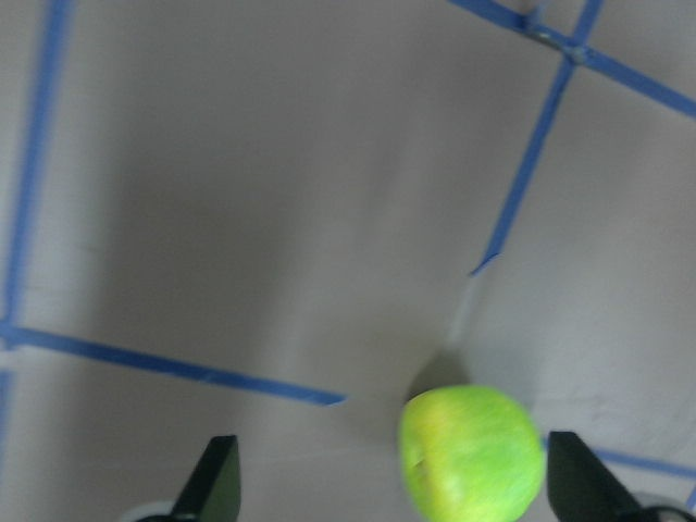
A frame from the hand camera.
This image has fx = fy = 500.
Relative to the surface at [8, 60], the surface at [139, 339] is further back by 6.2 cm.
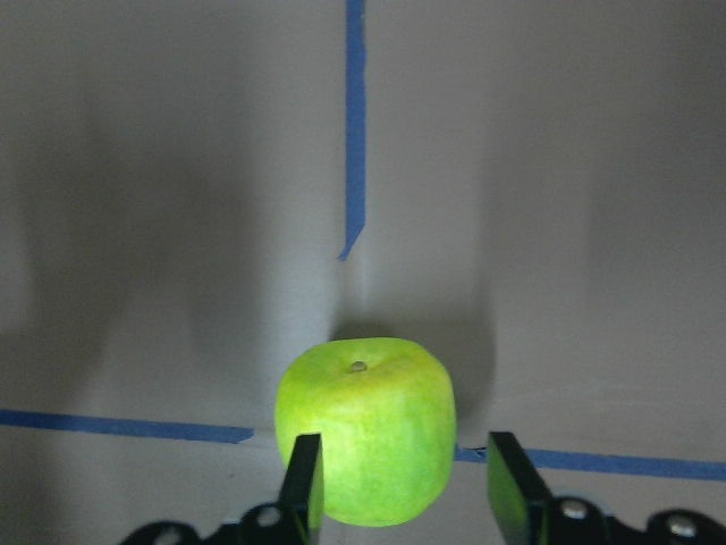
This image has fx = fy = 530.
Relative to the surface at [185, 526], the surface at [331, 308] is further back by 16.3 cm.
